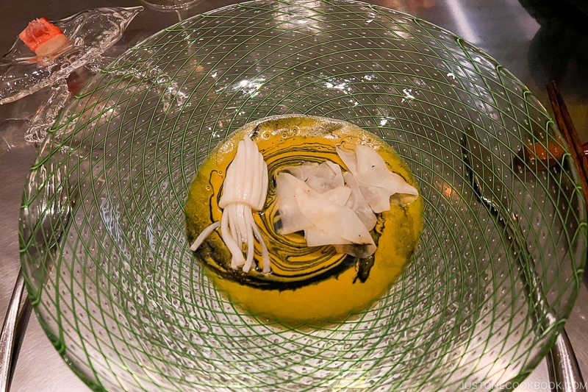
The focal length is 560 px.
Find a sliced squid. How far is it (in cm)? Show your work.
Location: (242, 207)
Endpoints: (236, 268), (248, 137)
Span in the image = √((248 − 236)² + (268 − 137)²) = 132 px
Actual span ≈ 6.1 cm
Depth = focal length × actual span ÷ span in the image = 560 × 6.1 ÷ 132 = 25.9 cm
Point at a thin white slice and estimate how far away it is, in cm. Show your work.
Location: (377, 179)
Endpoints: (337, 148), (406, 203)
Span in the image = √((406 − 337)² + (203 − 148)²) = 88 px
Actual span ≈ 4.1 cm
Depth = focal length × actual span ÷ span in the image = 560 × 4.1 ÷ 88 = 26.1 cm
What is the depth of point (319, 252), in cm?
25.9
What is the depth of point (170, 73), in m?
0.27
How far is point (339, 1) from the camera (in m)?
0.27
